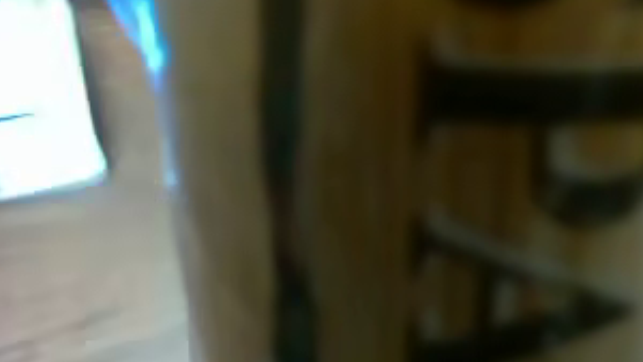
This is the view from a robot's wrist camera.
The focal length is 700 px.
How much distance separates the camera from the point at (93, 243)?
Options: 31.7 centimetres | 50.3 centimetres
50.3 centimetres
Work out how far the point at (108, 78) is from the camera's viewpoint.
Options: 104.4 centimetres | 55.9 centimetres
55.9 centimetres
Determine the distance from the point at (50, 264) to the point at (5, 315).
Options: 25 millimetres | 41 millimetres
41 millimetres
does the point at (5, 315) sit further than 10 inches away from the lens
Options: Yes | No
Yes
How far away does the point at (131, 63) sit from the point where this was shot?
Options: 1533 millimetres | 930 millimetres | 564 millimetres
564 millimetres
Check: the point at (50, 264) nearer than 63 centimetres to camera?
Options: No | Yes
Yes
